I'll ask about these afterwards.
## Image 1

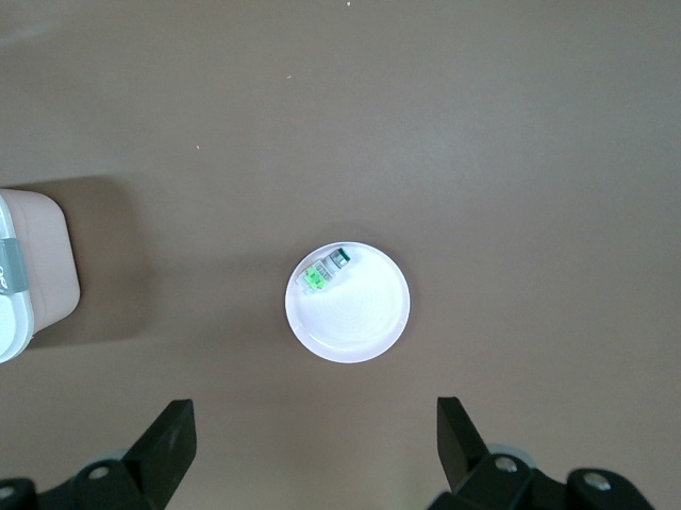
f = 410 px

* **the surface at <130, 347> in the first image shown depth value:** 65.1 cm
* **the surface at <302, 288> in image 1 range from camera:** 62.0 cm
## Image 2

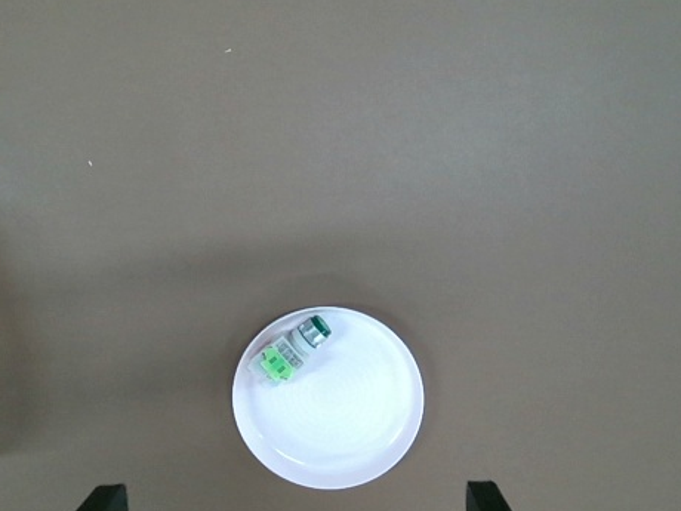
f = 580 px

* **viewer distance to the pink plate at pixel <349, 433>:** 56.0 cm
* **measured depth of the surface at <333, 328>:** 54.6 cm
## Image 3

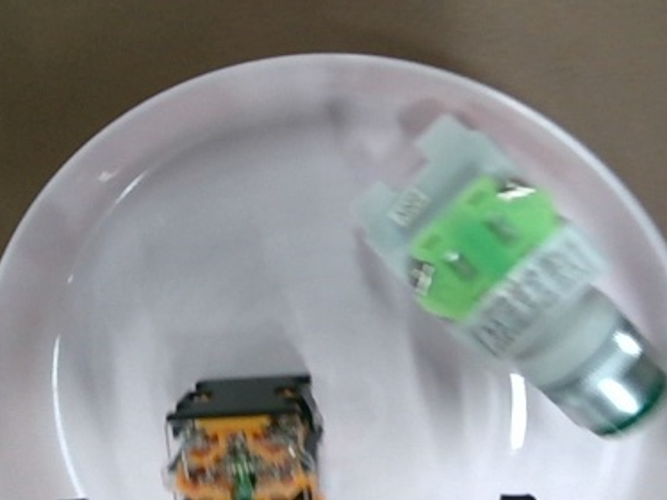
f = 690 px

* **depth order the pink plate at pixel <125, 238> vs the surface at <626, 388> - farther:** the pink plate at pixel <125, 238>
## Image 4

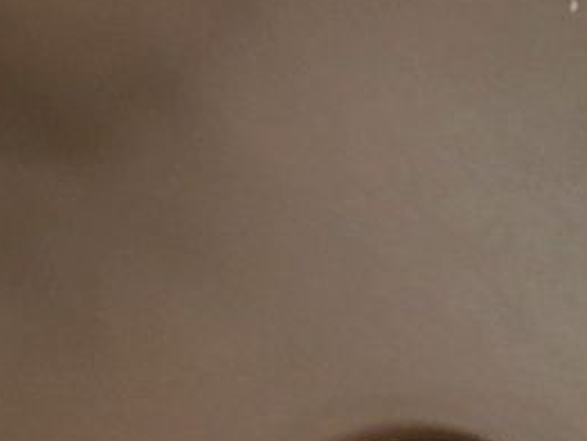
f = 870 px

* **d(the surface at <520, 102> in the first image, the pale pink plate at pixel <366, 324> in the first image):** 38.8 cm
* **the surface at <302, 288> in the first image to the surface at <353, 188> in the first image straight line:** 16.7 cm
